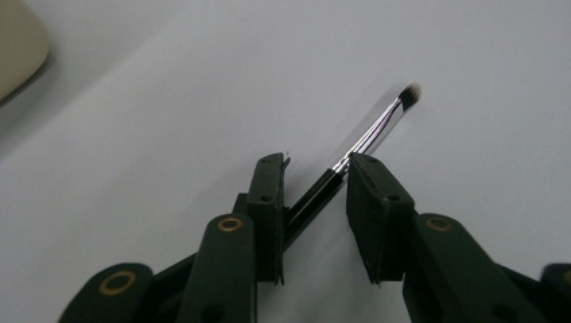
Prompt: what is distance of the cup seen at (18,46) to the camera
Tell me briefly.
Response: The range from the camera to the cup seen at (18,46) is 4.7in.

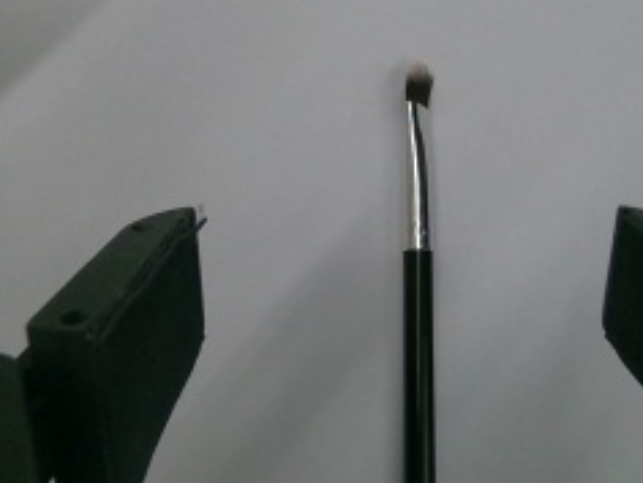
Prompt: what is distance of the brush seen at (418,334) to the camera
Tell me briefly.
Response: The range from the camera to the brush seen at (418,334) is 5.9in.

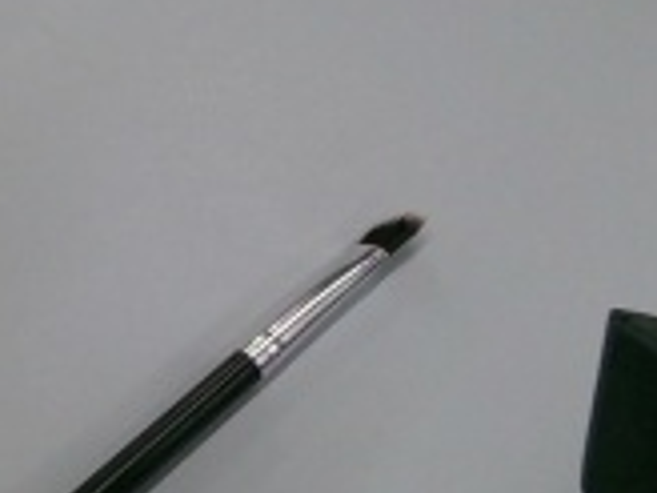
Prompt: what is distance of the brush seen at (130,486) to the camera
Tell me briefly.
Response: The range from the camera to the brush seen at (130,486) is 6.1in.

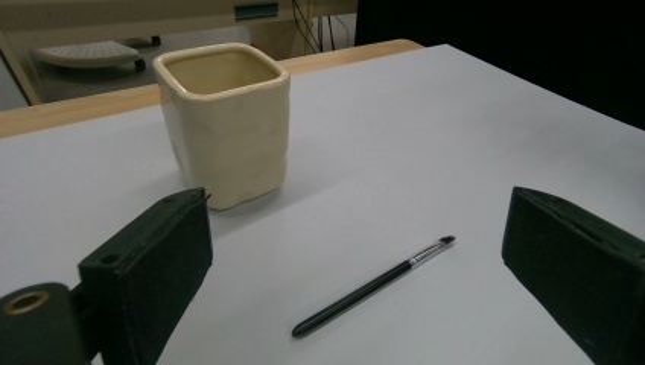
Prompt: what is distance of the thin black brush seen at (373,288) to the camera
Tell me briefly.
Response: The range from the camera to the thin black brush seen at (373,288) is 9.3in.

